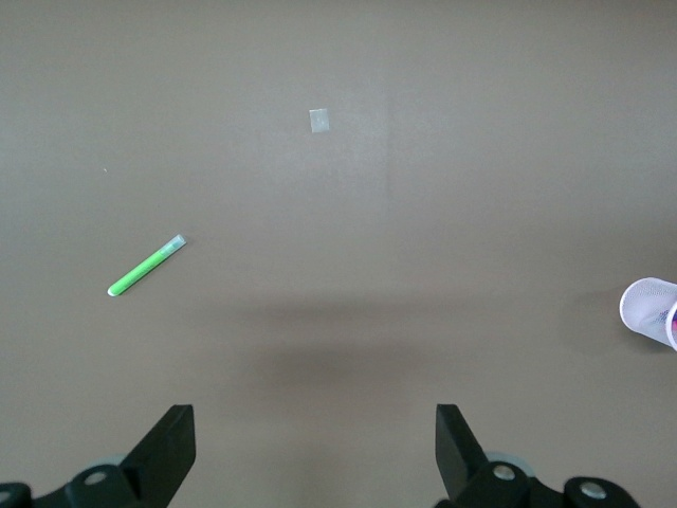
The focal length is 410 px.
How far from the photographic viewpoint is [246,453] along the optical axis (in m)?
0.615

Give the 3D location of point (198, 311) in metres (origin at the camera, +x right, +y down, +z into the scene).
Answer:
(-0.205, 0.076, 0.585)

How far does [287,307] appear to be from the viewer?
583 mm

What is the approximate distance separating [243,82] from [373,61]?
6.83 inches

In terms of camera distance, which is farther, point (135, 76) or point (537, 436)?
point (537, 436)

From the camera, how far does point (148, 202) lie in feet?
1.848

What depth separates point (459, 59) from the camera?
53.3 centimetres

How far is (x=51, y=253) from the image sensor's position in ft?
1.884

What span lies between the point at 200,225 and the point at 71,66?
0.267 m

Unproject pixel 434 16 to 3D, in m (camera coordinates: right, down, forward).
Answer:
(0.120, -0.313, 0.526)

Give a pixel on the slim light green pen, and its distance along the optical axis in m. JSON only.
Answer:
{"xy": [146, 266], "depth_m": 0.570}

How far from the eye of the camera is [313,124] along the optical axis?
54.7 centimetres

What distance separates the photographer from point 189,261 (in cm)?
57.4

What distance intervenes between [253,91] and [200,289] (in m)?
0.280

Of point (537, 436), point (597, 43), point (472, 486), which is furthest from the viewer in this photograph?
point (537, 436)

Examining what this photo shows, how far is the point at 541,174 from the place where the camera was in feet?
1.816

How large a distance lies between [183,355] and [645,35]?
75.9cm

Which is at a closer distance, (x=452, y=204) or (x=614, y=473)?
(x=452, y=204)
